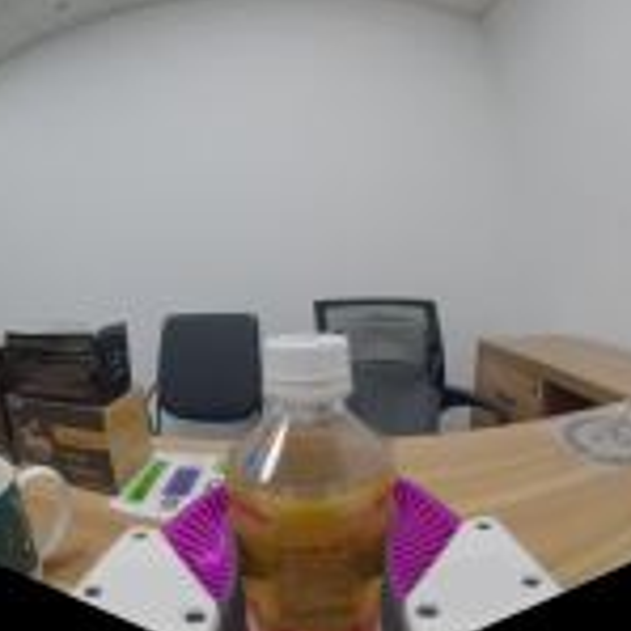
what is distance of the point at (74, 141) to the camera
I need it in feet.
4.4 ft.
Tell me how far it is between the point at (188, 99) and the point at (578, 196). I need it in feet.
5.6 ft.
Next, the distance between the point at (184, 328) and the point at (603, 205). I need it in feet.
5.3 ft.
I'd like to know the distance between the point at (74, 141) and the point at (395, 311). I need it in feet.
5.5 ft.
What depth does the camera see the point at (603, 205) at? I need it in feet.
3.3 ft.
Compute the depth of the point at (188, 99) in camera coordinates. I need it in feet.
4.6 ft.
